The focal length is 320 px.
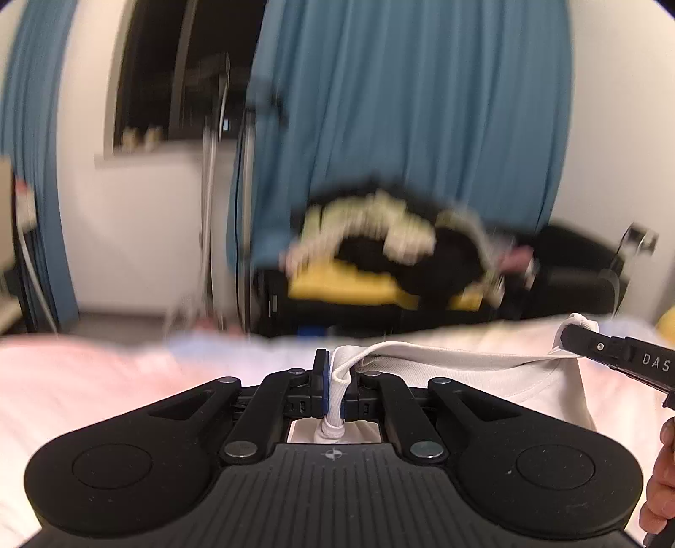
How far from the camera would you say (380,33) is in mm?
1006

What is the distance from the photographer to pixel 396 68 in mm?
1100

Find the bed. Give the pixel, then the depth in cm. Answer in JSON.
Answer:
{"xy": [105, 380], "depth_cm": 28.3}

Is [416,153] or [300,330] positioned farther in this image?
[416,153]

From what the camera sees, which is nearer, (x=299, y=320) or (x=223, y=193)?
(x=299, y=320)

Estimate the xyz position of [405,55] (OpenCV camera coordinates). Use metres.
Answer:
(0.309, -0.978, 1.075)

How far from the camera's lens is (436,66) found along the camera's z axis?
1.112 meters

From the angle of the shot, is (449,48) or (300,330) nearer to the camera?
(300,330)

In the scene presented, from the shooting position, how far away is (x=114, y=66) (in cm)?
92.3

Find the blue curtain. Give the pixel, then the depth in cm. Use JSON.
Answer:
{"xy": [400, 127], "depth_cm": 122.9}

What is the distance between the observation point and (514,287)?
1062 mm

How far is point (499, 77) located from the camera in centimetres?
113.2

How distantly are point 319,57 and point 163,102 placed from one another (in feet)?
2.436

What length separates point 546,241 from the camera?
141.1 cm

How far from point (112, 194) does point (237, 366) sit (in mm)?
1310

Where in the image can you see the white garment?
(473, 371)

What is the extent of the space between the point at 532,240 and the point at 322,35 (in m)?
1.457

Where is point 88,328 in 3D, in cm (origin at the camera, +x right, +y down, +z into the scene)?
(-124.8, 23.6, 124.5)

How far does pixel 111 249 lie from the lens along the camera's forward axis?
124.2 cm

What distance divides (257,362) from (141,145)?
1.326 m
